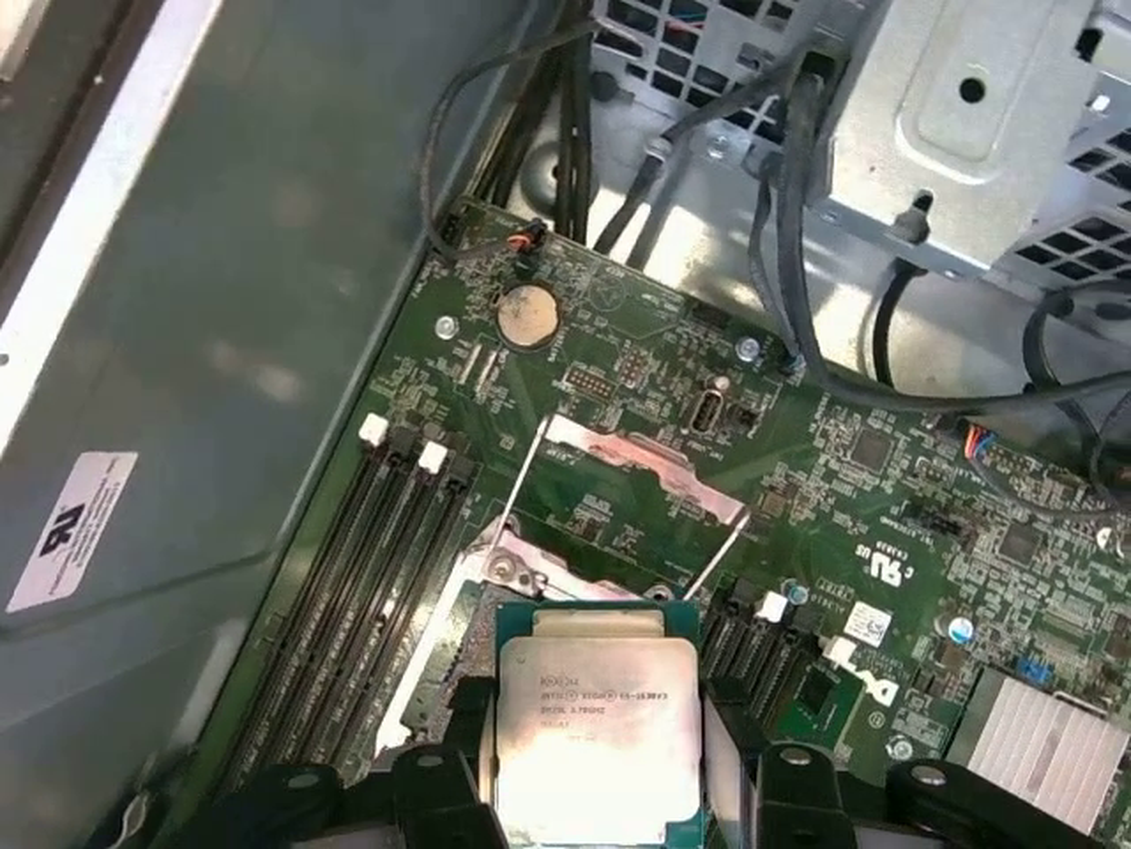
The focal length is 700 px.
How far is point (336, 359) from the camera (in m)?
0.21
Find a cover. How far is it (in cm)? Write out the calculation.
Location: (628, 457)
Endpoints: (554, 418), (743, 508)
Span in the image = sqrt((743 - 554)^2 + (508 - 418)^2) = 209 px
Real span: about 6.9 cm
Distance from the camera = focal length * real span / span in the image = 700 * 6.9 / 209 = 23.1 cm
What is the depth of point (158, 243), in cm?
10.9
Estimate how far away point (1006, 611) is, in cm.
23.1
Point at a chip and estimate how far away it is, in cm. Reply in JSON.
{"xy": [601, 726], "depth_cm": 14.9}
